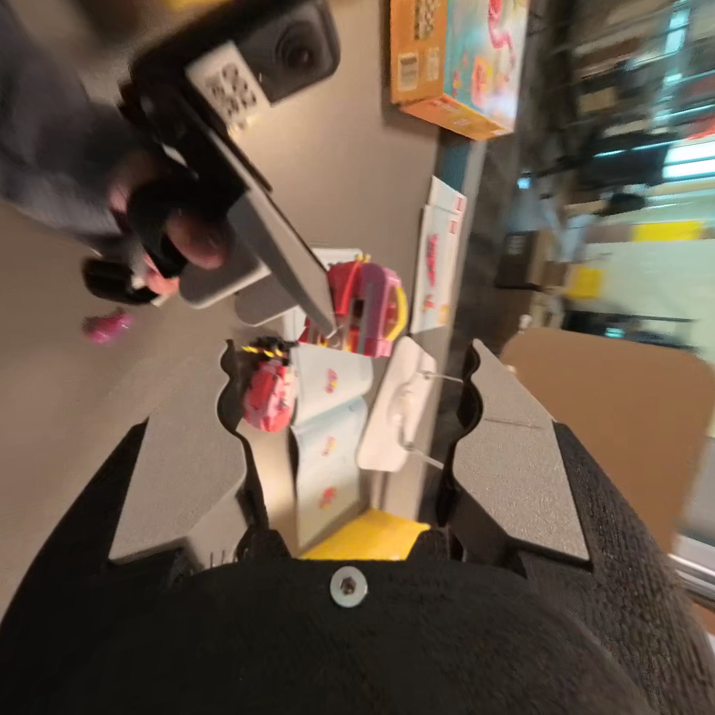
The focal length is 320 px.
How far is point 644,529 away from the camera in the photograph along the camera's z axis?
6.2 centimetres

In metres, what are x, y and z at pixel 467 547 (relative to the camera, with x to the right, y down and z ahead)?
(0.025, 0.043, 0.071)

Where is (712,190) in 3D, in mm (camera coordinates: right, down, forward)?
(5262, -2478, 4904)

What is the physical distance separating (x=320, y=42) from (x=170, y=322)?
203 millimetres

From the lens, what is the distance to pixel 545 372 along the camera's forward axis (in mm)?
436

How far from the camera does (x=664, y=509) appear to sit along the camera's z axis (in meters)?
0.383

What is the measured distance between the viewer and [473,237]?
7.611 ft

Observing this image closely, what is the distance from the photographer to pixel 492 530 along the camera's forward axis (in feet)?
0.204

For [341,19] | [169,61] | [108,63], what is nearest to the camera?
[169,61]

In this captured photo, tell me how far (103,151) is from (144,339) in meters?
0.134

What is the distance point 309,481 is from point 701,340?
695.1 cm

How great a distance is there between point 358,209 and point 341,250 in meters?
0.059

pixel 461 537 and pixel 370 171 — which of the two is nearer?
pixel 461 537

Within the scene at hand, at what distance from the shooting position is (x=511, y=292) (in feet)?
8.901

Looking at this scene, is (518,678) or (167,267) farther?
(167,267)

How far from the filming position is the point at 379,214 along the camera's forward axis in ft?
1.373

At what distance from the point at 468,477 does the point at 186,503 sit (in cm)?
6.1

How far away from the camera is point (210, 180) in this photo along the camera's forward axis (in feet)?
0.417

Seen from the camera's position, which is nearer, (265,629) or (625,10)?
(265,629)

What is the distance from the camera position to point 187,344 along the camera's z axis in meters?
0.261

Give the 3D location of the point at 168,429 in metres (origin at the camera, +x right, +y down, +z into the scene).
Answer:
(-0.051, 0.019, 0.084)

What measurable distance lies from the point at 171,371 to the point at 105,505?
0.215 m

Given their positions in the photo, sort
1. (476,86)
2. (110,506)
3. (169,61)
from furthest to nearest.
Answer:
(476,86) → (169,61) → (110,506)
